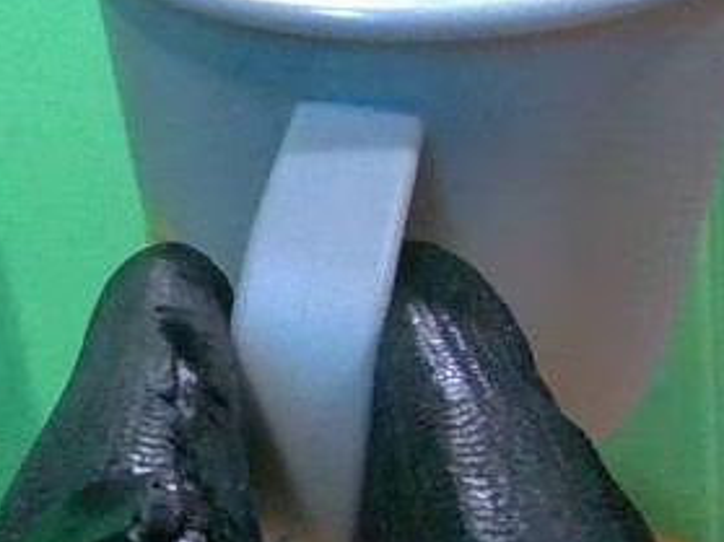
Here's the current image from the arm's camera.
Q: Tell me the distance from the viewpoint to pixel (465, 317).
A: 3.0 inches.
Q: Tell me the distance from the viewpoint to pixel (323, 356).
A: 3.0 inches.
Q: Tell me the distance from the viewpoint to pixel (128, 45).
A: 4.0 inches.
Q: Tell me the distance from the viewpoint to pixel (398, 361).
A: 2.9 inches.
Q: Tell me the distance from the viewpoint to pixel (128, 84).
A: 4.4 inches.
